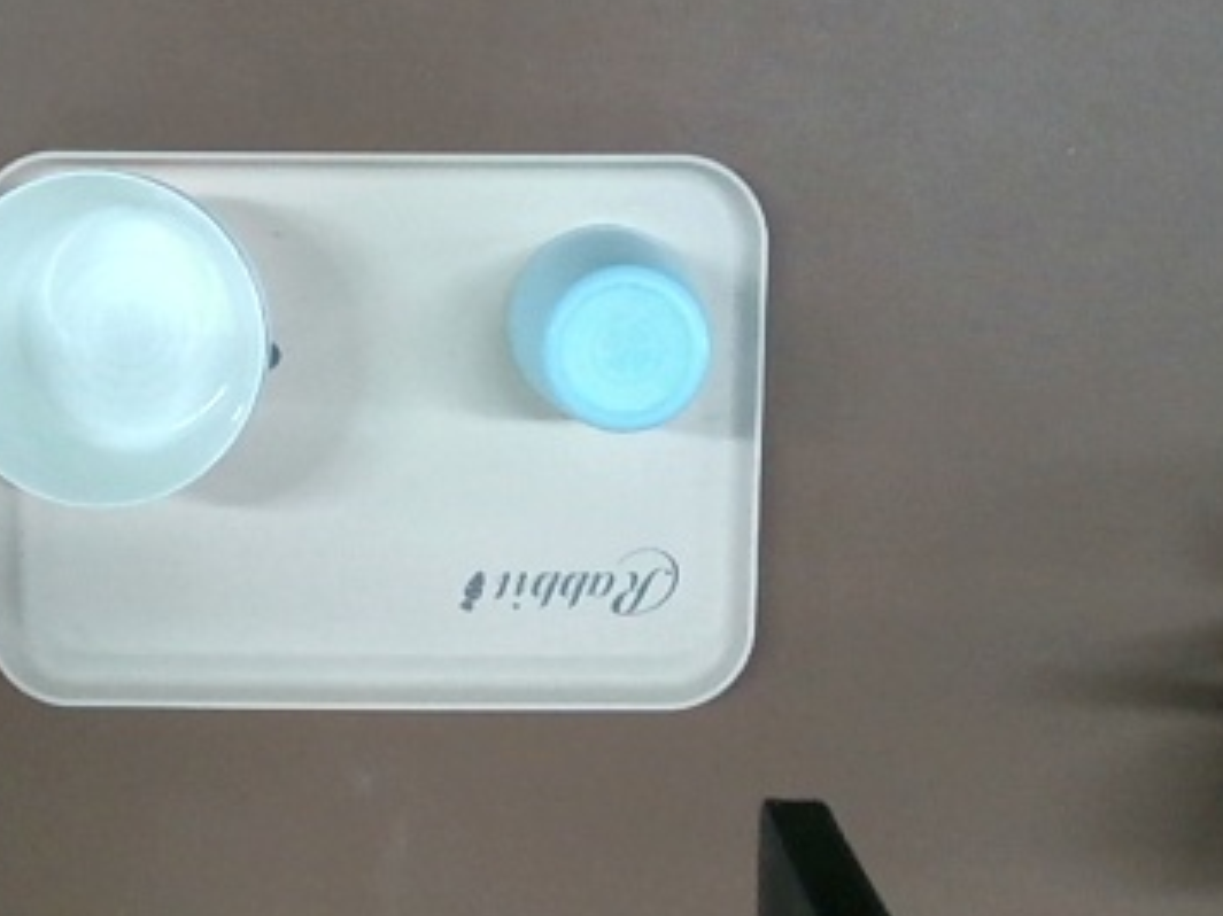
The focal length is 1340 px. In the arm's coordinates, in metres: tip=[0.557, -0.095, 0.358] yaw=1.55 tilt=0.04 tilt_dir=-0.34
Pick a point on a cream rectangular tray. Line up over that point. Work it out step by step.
Cream rectangular tray: at (411, 535)
Spot straight below the gripper: (442, 365)
Gap right in the picture ≈ -0.014 m
Gap up in the picture ≈ -0.068 m
Picture right, in the arm's axes = (cos(yaw), sin(yaw)) = (cos(1.55), sin(1.55)) = (0.021, 1.000)
Picture up, in the arm's axes = (-sin(yaw), cos(yaw)) = (-1.000, 0.021)
Move = gap right × picture right + gap up × picture up = -0.014 × (0.021, 1.000) + (-0.068) × (-1.000, 0.021) = (0.068, -0.015) m
New position = tip + move = (0.557, -0.095) + (0.068, -0.015) = (0.625, -0.110) m
Length of the move = √(0.068² + (-0.015)²) = 0.070 m
Lined up already (within 0.02 m)? 0.070 ≥ 0.02, so no
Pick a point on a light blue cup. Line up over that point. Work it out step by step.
Light blue cup: at (608, 328)
Spot straight below the gripper: (442, 365)
Gap right in the picture ≈ 0.056 m
Gap up in the picture ≈ 0.025 m
Picture right, in the arm's axes = (cos(yaw), sin(yaw)) = (cos(1.55), sin(1.55)) = (0.021, 1.000)
Picture up, in the arm's axes = (-sin(yaw), cos(yaw)) = (-1.000, 0.021)
Move = gap right × picture right + gap up × picture up = 0.056 × (0.021, 1.000) + 0.025 × (-1.000, 0.021) = (-0.024, 0.057) m
New position = tip + move = (0.557, -0.095) + (-0.024, 0.057) = (0.533, -0.038) m
Length of the move = √((-0.024)² + 0.057²) = 0.062 m
Lined up already (within 0.02 m)? 0.062 ≥ 0.02, so no
